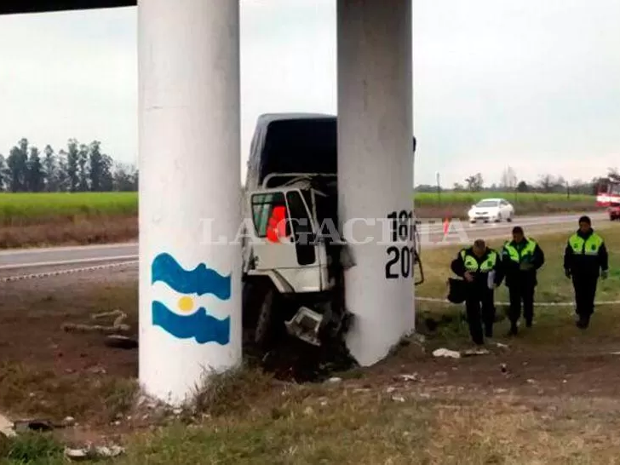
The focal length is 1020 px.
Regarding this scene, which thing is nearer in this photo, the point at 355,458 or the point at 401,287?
the point at 355,458

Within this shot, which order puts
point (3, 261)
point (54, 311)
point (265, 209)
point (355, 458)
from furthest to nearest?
point (3, 261) → point (54, 311) → point (265, 209) → point (355, 458)

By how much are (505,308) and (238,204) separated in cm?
965

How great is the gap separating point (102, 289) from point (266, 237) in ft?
29.9

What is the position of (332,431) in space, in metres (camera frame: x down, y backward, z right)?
(1.63, -8.40, 0.19)

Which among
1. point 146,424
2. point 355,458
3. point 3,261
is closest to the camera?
point 355,458

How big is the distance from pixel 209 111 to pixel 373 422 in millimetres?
3900

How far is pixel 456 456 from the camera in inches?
290

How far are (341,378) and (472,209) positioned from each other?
137ft

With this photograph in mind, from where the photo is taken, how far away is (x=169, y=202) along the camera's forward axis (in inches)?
422

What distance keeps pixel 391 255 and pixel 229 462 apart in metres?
8.48

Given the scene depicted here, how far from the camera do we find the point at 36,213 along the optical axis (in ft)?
161

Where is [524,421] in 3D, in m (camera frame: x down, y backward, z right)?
(1.55, -8.35, 1.76)

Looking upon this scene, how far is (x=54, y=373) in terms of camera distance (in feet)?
40.3

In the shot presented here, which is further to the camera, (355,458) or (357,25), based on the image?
(357,25)

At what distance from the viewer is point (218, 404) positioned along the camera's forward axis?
10.5 m

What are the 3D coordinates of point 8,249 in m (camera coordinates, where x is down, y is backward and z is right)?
(0.61, -38.15, -11.16)

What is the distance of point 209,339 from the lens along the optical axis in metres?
10.8

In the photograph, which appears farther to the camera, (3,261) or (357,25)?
(3,261)

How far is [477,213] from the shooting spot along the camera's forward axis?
53597 mm

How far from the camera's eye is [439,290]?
2394cm

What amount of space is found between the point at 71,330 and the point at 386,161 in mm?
5708

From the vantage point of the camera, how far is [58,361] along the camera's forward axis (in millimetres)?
13696
